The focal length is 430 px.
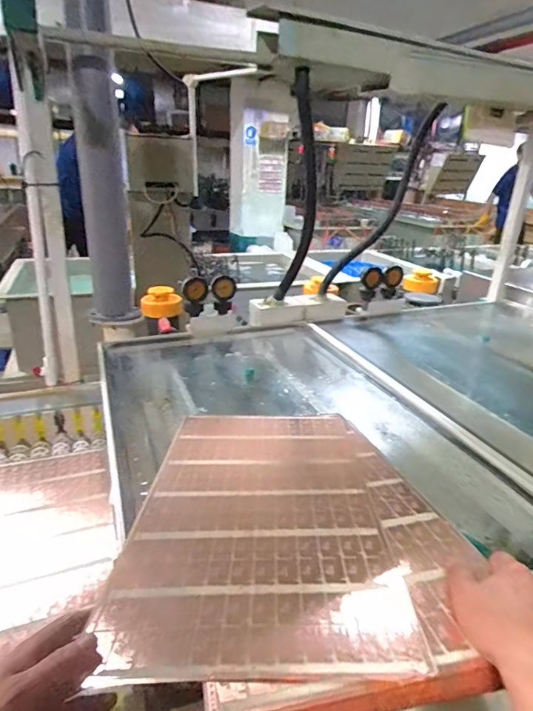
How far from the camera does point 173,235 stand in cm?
223.9

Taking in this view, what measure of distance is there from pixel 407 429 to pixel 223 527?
1.535 feet

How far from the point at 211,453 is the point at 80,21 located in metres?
1.118

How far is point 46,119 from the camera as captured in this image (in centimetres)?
102.8

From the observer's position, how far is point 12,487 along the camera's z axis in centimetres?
88.6

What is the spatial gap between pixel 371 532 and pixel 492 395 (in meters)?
0.694

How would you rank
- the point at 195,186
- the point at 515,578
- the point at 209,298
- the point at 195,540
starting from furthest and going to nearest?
the point at 195,186 > the point at 209,298 > the point at 195,540 > the point at 515,578

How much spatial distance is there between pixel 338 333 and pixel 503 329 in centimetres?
76.9

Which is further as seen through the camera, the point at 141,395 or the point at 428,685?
the point at 141,395

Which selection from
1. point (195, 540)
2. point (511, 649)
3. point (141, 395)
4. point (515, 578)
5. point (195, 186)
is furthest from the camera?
point (195, 186)

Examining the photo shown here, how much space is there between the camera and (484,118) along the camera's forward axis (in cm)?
150.6

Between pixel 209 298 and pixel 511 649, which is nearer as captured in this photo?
pixel 511 649

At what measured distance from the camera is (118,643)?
1.230ft

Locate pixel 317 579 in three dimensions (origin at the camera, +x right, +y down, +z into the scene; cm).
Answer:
(5.2, 22.8, 43.6)

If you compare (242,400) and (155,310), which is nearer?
(242,400)

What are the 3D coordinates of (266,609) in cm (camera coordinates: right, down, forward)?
(0.0, 23.8, 40.2)

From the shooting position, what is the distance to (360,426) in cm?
86.6

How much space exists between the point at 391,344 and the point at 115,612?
3.466ft

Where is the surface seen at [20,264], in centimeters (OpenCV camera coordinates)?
(-134.9, -50.1, 234.6)

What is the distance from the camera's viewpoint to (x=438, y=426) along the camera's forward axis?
2.865ft

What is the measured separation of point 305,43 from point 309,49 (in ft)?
0.069

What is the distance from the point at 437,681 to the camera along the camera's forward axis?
0.339m

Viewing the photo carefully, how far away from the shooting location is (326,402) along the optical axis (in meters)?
0.949
